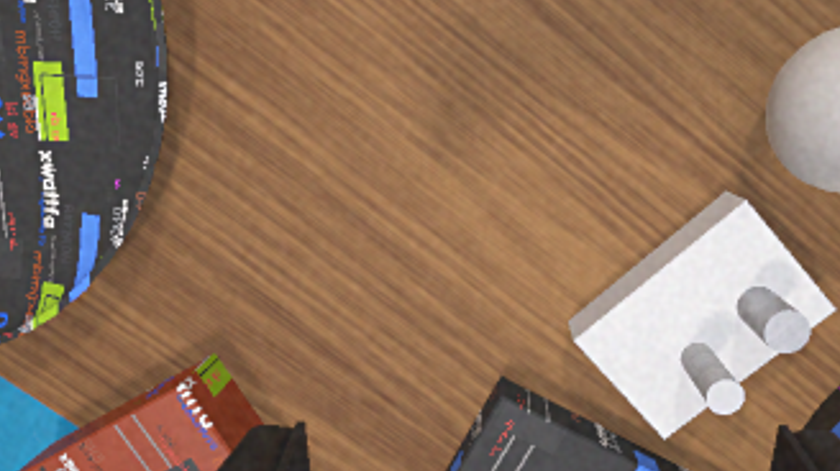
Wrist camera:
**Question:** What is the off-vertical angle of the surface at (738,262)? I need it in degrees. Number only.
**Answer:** 90

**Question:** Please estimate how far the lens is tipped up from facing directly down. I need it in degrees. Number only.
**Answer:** 13

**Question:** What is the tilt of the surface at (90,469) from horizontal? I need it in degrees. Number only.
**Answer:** 0

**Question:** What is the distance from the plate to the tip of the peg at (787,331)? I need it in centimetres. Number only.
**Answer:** 2

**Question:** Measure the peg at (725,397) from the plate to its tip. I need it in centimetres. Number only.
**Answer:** 3

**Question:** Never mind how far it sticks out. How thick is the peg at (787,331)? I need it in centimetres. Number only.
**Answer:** 1

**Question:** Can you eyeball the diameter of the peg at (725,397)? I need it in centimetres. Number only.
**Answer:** 1

